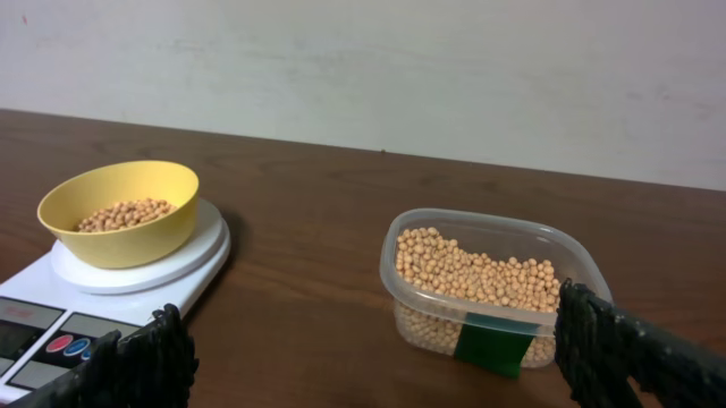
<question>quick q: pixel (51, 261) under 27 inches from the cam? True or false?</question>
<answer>true</answer>
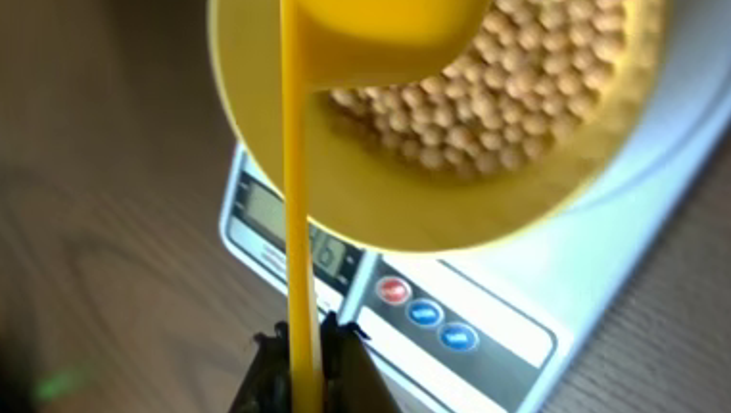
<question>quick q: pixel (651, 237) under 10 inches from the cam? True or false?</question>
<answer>true</answer>
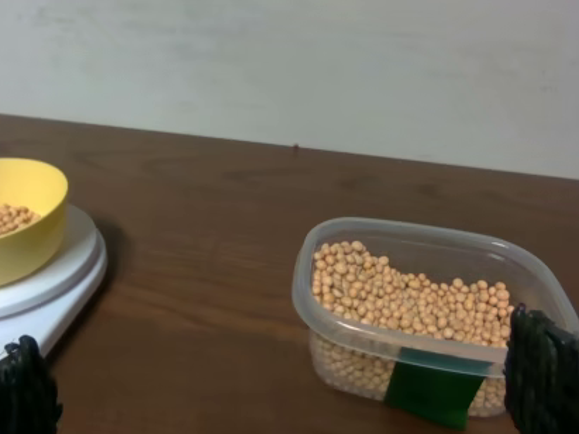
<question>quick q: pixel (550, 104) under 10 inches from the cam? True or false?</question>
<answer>false</answer>
